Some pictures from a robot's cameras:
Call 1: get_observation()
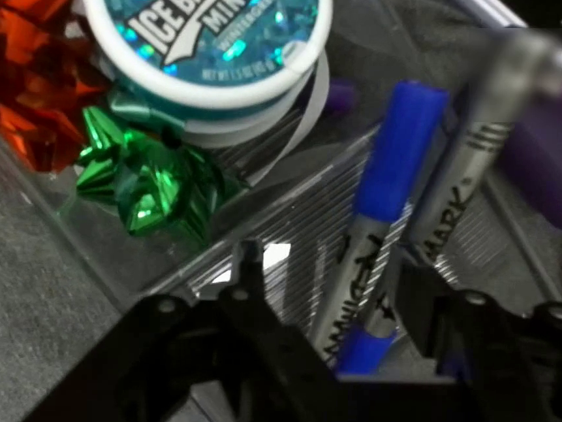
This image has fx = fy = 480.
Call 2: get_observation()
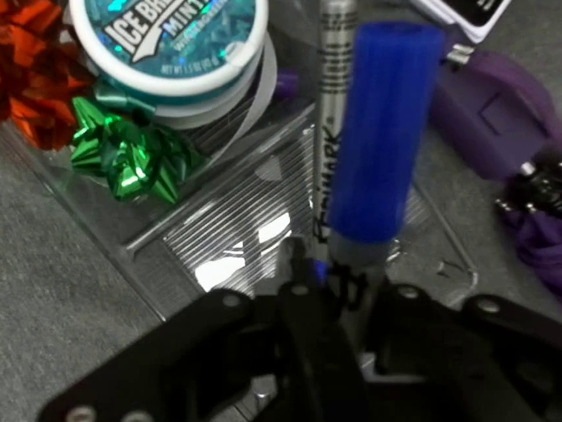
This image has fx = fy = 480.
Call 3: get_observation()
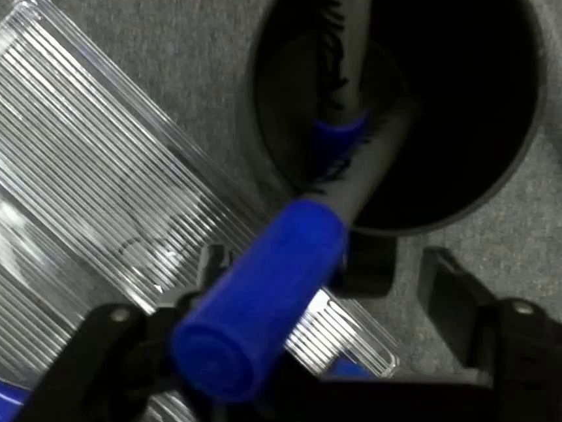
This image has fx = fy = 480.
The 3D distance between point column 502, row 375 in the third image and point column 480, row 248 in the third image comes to 18 cm.
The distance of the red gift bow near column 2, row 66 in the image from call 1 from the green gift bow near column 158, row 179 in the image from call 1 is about 5 cm.
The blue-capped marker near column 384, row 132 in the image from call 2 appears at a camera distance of 12 cm.
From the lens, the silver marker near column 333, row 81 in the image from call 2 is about 19 cm away.
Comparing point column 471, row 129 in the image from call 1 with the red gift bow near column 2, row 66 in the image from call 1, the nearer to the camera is the red gift bow near column 2, row 66 in the image from call 1.
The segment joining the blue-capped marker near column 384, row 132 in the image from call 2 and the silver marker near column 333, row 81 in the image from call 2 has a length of 8 cm.
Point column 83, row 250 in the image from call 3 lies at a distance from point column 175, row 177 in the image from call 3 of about 6 cm.
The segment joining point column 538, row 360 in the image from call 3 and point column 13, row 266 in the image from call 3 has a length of 21 cm.
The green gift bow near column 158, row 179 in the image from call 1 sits 15 cm from the camera.
